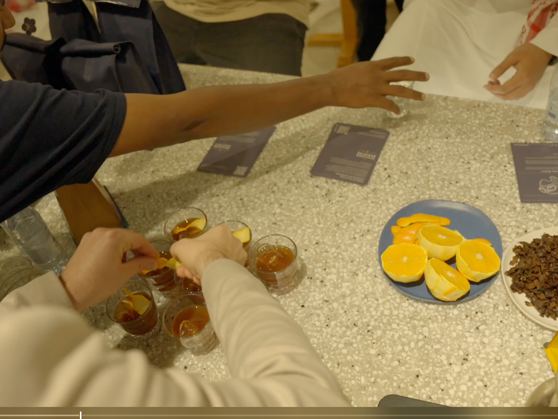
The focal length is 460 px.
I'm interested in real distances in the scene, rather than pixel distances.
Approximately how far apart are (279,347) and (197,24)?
1.64 m

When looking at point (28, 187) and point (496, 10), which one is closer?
point (28, 187)

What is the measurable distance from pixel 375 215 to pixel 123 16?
849mm

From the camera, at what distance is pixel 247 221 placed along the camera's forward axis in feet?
3.48

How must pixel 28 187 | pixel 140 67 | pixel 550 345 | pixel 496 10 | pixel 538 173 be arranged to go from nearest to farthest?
pixel 550 345 < pixel 28 187 < pixel 538 173 < pixel 140 67 < pixel 496 10

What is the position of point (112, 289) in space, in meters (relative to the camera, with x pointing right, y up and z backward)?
(-0.30, -0.14, -0.84)

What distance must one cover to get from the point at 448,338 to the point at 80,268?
2.13 ft

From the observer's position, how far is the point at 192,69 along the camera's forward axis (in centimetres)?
152

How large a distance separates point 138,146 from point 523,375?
31.7 inches

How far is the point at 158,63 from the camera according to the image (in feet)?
4.08

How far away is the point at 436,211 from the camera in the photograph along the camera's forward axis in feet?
3.16

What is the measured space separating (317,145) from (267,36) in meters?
0.80

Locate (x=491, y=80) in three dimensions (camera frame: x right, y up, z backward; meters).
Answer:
(0.63, 0.39, -1.34)

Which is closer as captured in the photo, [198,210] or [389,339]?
[389,339]

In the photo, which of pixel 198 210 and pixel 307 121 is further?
pixel 307 121

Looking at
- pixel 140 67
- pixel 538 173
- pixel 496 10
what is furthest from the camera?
pixel 496 10

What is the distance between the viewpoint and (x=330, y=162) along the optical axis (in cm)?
114

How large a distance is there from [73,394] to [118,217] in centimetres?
72

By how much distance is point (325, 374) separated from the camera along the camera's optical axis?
573 millimetres

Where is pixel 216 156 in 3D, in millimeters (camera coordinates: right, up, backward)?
(-166, 140, -1230)

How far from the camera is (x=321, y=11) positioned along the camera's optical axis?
284cm

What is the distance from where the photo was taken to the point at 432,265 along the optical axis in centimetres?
82

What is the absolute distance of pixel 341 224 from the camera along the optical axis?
1000mm
